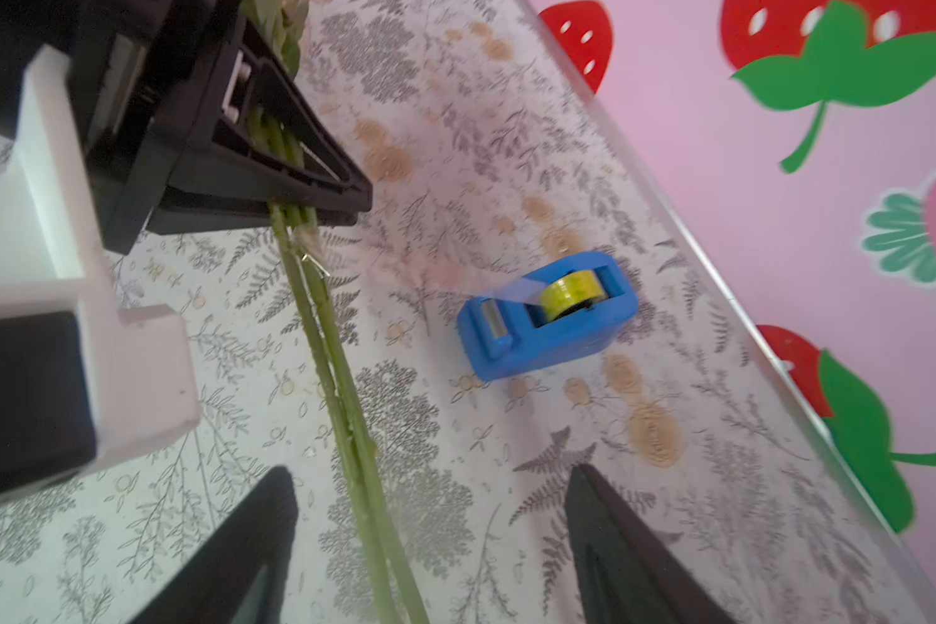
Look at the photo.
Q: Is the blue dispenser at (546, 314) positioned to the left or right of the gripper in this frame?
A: right
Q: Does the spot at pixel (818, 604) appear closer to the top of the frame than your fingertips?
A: no
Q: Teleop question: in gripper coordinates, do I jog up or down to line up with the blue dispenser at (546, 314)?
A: down
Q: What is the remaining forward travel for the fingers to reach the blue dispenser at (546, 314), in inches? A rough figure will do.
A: 7 inches
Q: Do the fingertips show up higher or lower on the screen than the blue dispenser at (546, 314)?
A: lower
